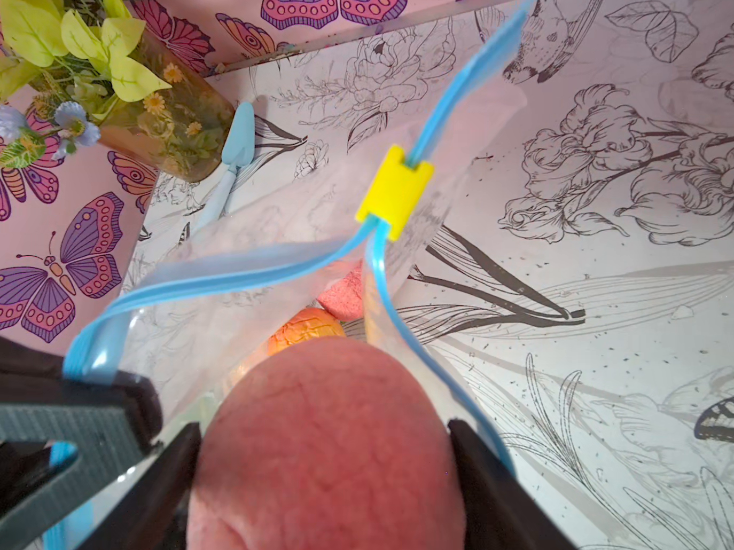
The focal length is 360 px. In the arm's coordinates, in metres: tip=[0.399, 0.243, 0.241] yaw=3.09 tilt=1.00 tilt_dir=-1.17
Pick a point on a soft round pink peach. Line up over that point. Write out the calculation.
Soft round pink peach: pixel (328, 479)
Spot straight below the gripper: (326, 444)
Offset right in the picture ~ 0.018 m
Offset up in the picture ~ -0.002 m
Picture right, in the arm's axes = (cos(yaw), sin(yaw)) = (cos(3.09), sin(3.09)) = (-0.999, 0.052)
Picture up, in the arm's axes = (-sin(yaw), cos(yaw)) = (-0.052, -0.999)
Move = offset right * picture right + offset up * picture up = 0.018 * (-0.999, 0.052) + (-0.002) * (-0.052, -0.999) = (-0.018, 0.003) m
Target = tip + move = (0.399, 0.243) + (-0.018, 0.003) = (0.381, 0.246) m
Distance to move = sqrt((-0.018)**2 + 0.003**2) = 0.018 m
Lined up before the move (within 0.02 m)? 0.018 < 0.02, so yes
